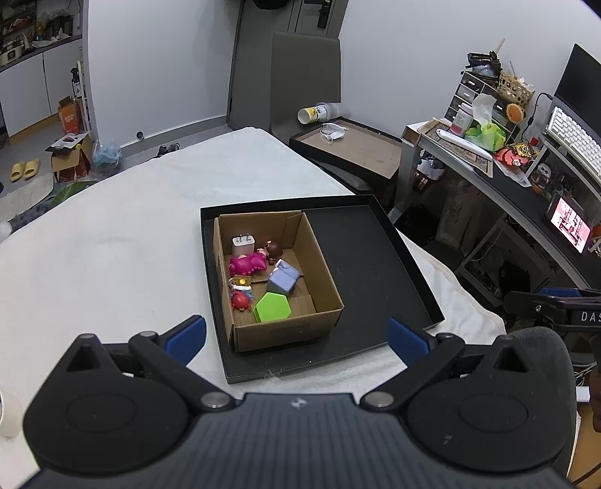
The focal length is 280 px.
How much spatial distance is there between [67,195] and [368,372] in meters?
1.65

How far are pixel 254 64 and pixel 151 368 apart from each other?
70.03 inches

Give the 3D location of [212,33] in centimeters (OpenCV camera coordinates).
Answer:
(-51.5, -131.3, 126.5)

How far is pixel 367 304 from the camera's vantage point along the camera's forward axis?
1.690 feet

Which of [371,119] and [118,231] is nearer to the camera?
[118,231]

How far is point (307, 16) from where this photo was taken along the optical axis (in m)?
1.02

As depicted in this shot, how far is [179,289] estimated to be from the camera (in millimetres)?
461

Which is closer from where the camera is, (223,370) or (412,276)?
(223,370)

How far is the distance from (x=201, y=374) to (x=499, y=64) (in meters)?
1.09

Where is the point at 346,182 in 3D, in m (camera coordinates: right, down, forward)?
(0.146, -0.201, 0.811)

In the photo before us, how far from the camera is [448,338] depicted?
8.4 centimetres

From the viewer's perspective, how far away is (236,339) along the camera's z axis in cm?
36.4

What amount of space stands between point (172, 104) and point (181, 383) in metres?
1.84

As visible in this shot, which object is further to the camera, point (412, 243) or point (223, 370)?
point (412, 243)

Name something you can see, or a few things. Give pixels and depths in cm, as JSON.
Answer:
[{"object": "brown cardboard box", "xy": [323, 278], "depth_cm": 43.5}, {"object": "white charger plug", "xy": [243, 245], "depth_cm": 48.1}, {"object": "brown-haired figurine", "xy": [273, 249], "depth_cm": 50.7}, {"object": "green hexagon block", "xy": [272, 307], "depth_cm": 39.8}, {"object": "white cloth-covered table", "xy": [113, 245], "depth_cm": 49.3}, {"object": "pink toy", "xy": [246, 263], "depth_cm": 47.0}]

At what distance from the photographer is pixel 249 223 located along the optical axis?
477 mm

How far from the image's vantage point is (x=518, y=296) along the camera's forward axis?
173mm

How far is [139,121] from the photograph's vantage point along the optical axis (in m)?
1.36
